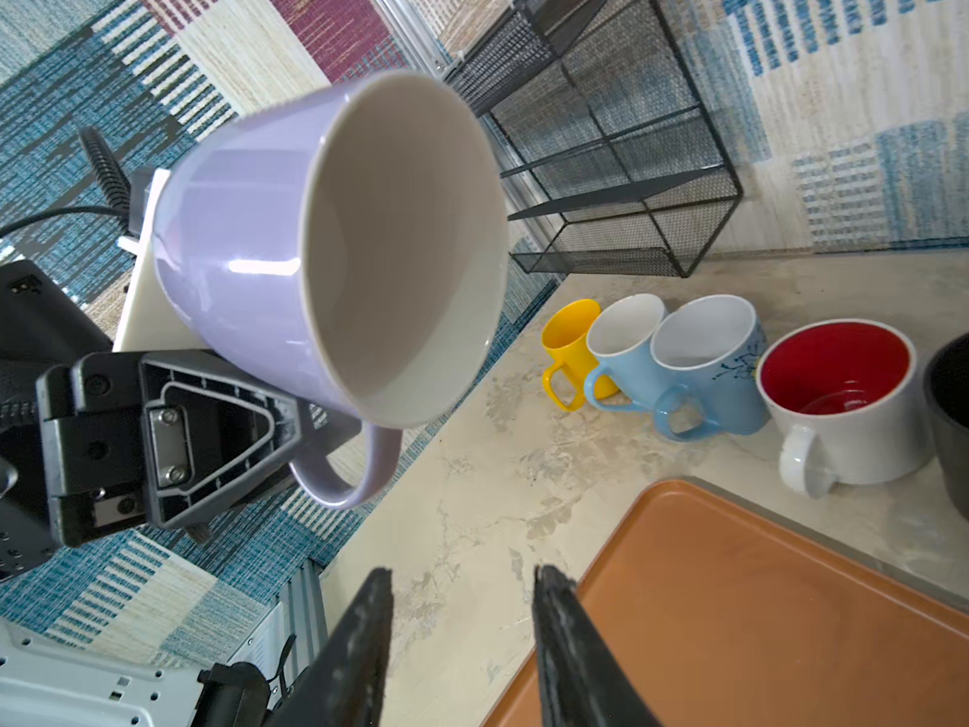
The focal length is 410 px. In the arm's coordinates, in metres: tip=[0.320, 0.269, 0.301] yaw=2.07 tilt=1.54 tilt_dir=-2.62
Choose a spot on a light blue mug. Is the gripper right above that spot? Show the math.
Light blue mug: at (707, 344)
Going straight down, the gripper lands: below the picture
Error right in the picture ≈ 0.133 m
Error up in the picture ≈ 0.285 m
Picture right, in the arm's axes = (cos(yaw), sin(yaw)) = (cos(2.07), sin(2.07)) = (-0.479, 0.878)
Picture up, in the arm's axes = (-sin(yaw), cos(yaw)) = (-0.878, -0.479)
Move = error right × picture right + error up × picture up = 0.133 × (-0.479, 0.878) + 0.285 × (-0.878, -0.479) = (-0.314, -0.020) m
Target = tip + move = (0.320, 0.269) + (-0.314, -0.020) = (0.006, 0.249) m
Distance to move = √((-0.314)² + (-0.020)²) = 0.315 m
Lined up (within 0.02 m)? 0.315 ≥ 0.02, so no
